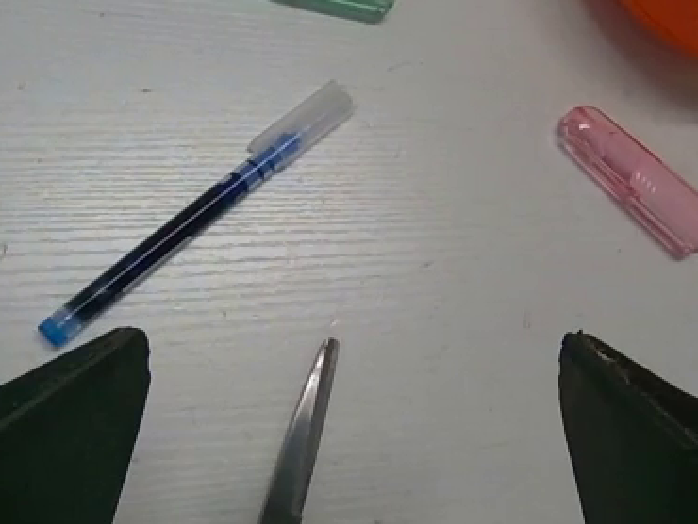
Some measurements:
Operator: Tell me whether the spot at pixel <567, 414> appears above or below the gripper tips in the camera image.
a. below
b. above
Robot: a. below
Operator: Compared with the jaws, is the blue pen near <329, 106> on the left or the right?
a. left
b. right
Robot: a. left
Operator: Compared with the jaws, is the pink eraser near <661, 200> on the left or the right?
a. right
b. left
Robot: a. right
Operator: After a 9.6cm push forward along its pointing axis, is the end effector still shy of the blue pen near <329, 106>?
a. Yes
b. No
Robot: a. Yes
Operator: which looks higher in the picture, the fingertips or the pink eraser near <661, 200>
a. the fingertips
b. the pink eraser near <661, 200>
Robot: b. the pink eraser near <661, 200>
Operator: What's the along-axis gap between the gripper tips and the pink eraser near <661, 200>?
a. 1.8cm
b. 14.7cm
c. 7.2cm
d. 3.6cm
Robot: b. 14.7cm
